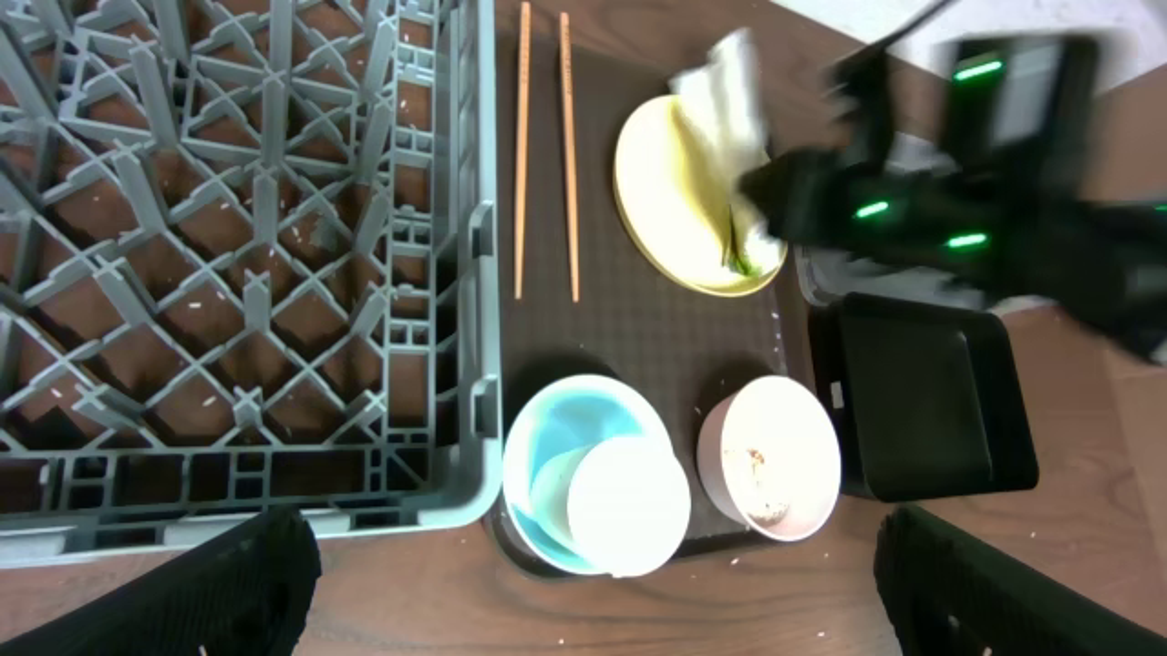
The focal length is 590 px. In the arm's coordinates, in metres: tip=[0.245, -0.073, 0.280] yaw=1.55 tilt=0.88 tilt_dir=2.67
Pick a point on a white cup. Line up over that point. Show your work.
White cup: at (609, 491)
Spot straight below the gripper: (376, 522)
Gap right in the picture ≈ 0.122 m
Gap up in the picture ≈ 0.018 m
Picture right, in the arm's axes = (cos(yaw), sin(yaw)) = (cos(1.55), sin(1.55)) = (0.021, 1.000)
Picture up, in the arm's axes = (-sin(yaw), cos(yaw)) = (-1.000, 0.021)
Move = gap right × picture right + gap up × picture up = 0.122 × (0.021, 1.000) + 0.018 × (-1.000, 0.021) = (-0.015, 0.122) m
Target = tip + move = (0.245, -0.073) + (-0.015, 0.122) = (0.230, 0.049) m
Distance to move = √((-0.015)² + 0.122²) = 0.123 m
Lined up before the move (within 0.02 m)? 0.123 ≥ 0.02, so no
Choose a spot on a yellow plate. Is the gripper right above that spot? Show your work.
Yellow plate: at (670, 199)
Spot straight below the gripper: (376, 522)
Gap right in the picture ≈ 0.224 m
Gap up in the picture ≈ 0.263 m
Picture right, in the arm's axes = (cos(yaw), sin(yaw)) = (cos(1.55), sin(1.55)) = (0.021, 1.000)
Picture up, in the arm's axes = (-sin(yaw), cos(yaw)) = (-1.000, 0.021)
Move = gap right × picture right + gap up × picture up = 0.224 × (0.021, 1.000) + 0.263 × (-1.000, 0.021) = (-0.258, 0.230) m
Target = tip + move = (0.245, -0.073) + (-0.258, 0.230) = (-0.013, 0.157) m
Distance to move = √((-0.258)² + 0.230²) = 0.346 m
Lined up (within 0.02 m)? 0.346 ≥ 0.02, so no
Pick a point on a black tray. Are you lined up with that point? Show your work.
Black tray: at (659, 336)
Spot straight below the gripper: (376, 522)
Gap right in the picture ≈ 0.214 m
Gap up in the picture ≈ 0.141 m
Picture right, in the arm's axes = (cos(yaw), sin(yaw)) = (cos(1.55), sin(1.55)) = (0.021, 1.000)
Picture up, in the arm's axes = (-sin(yaw), cos(yaw)) = (-1.000, 0.021)
Move = gap right × picture right + gap up × picture up = 0.214 × (0.021, 1.000) + 0.141 × (-1.000, 0.021) = (-0.137, 0.217) m
Target = tip + move = (0.245, -0.073) + (-0.137, 0.217) = (0.108, 0.144) m
Distance to move = √((-0.137)² + 0.217²) = 0.257 m
Lined up (within 0.02 m)? 0.257 ≥ 0.02, so no
